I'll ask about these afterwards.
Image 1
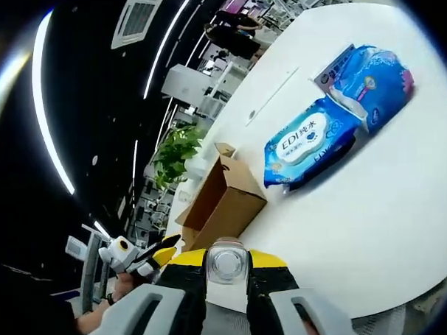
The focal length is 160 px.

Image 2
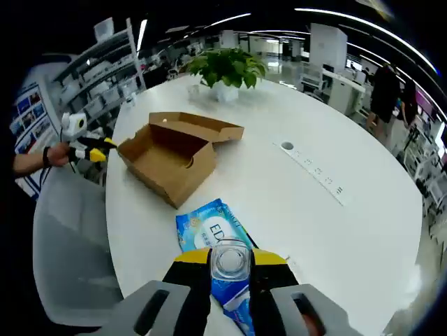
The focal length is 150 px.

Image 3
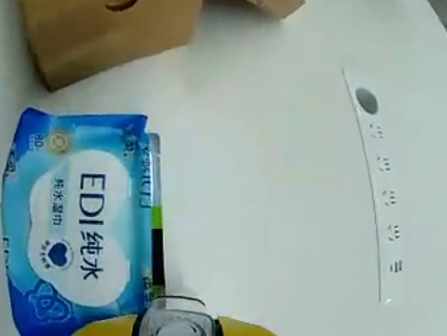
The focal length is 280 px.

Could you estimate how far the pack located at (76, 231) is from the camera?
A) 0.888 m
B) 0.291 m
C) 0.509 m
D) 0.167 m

D

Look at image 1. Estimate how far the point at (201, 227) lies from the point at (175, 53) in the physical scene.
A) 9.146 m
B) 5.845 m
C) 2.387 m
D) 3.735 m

B

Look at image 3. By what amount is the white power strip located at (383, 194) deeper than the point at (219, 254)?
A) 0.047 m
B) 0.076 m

B

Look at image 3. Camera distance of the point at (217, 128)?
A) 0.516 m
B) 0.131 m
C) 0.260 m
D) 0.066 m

C

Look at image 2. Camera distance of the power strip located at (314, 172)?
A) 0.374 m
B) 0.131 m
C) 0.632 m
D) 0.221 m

A

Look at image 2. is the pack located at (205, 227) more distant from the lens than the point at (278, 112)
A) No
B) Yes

A

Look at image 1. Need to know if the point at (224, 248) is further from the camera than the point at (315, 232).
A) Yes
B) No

B

